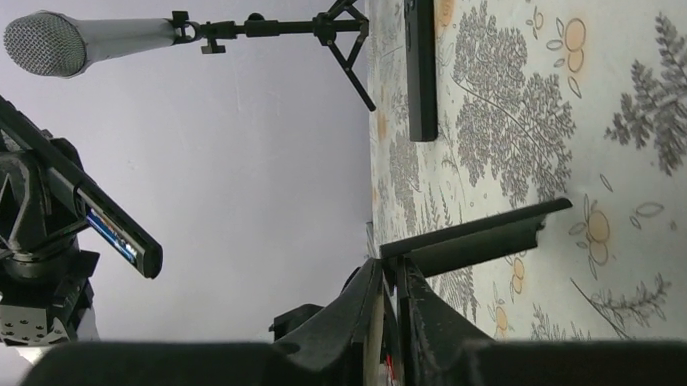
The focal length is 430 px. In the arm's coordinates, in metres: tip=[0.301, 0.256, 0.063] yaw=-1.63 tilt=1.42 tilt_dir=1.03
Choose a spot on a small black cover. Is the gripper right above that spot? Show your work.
Small black cover: pixel (473, 236)
Where the gripper would land: (467, 258)
Offset right in the image ≈ -0.002 m
Offset up in the image ≈ 0.007 m
Image right, in the arm's axes = (cos(yaw), sin(yaw)) = (cos(-1.63), sin(-1.63)) = (-0.059, -0.998)
Image up, in the arm's axes = (-sin(yaw), cos(yaw)) = (0.998, -0.059)
Move = offset right × image right + offset up × image up = -0.002 × (-0.059, -0.998) + 0.007 × (0.998, -0.059) = (0.007, 0.002) m
Goal = tip + move = (0.301, 0.256) + (0.007, 0.002) = (0.308, 0.258) m
Length of the move = √(0.007² + 0.002²) = 0.007 m
Lined up (within 0.02 m)? 0.007 < 0.02, so yes
